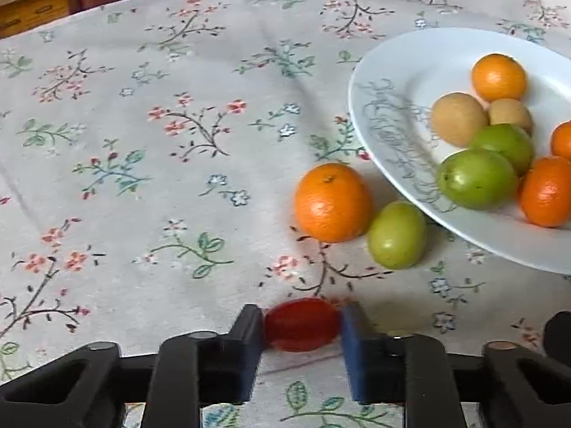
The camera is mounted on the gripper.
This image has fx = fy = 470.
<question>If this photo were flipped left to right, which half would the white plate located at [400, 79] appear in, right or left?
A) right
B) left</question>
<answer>B</answer>
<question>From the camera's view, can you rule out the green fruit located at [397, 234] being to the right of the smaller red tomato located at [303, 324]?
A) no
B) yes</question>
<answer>A</answer>
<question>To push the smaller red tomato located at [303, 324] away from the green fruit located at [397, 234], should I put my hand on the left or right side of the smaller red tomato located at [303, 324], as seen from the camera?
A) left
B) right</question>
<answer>B</answer>
